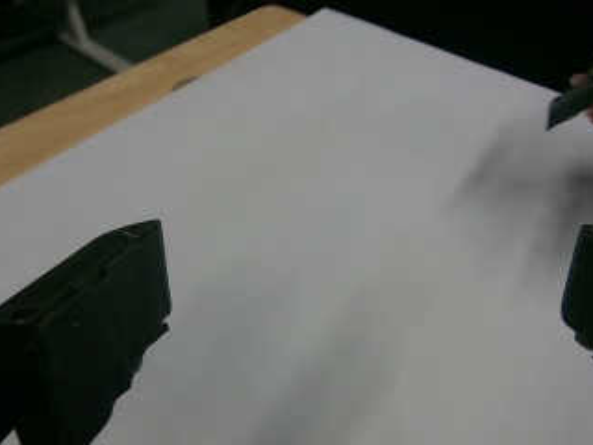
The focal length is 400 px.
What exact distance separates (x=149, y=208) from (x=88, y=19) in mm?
1728

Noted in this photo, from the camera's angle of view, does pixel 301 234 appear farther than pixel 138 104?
No

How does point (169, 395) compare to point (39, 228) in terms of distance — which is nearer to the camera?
point (169, 395)

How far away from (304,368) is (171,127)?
23.4 cm

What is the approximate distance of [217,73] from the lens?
40.8 centimetres

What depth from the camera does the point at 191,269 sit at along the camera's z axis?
0.885 ft

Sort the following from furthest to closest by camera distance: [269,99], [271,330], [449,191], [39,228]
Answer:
[269,99] > [449,191] > [39,228] > [271,330]

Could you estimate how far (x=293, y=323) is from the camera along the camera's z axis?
0.25 m

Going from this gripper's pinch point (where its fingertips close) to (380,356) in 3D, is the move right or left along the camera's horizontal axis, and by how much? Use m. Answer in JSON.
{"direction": "right", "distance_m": 0.033}

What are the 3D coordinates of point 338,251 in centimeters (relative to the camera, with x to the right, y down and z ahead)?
(3.0, 2.0, 28.7)

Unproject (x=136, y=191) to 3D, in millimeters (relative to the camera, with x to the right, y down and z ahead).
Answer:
(-118, -23, 308)

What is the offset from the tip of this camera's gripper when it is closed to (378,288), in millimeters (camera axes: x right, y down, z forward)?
(38, 37, 157)

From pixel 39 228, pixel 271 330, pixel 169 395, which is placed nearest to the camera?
pixel 169 395

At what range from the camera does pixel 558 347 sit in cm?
24.9

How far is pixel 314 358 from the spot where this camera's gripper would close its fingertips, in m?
0.14

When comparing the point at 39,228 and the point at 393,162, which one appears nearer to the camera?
the point at 39,228

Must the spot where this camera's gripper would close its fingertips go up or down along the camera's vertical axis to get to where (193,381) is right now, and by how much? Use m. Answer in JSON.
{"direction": "down", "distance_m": 0.080}

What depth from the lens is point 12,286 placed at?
25.5 cm

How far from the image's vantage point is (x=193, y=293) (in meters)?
0.26

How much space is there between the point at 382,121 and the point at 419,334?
213 mm

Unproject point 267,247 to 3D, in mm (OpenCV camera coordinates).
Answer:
(-19, 17, 285)

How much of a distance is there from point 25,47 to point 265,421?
176.0 cm

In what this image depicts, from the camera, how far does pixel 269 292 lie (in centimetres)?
26.4

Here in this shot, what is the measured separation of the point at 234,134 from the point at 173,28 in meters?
1.55

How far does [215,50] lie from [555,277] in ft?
1.36

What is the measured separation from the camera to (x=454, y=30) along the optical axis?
0.53m

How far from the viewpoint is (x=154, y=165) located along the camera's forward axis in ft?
1.07
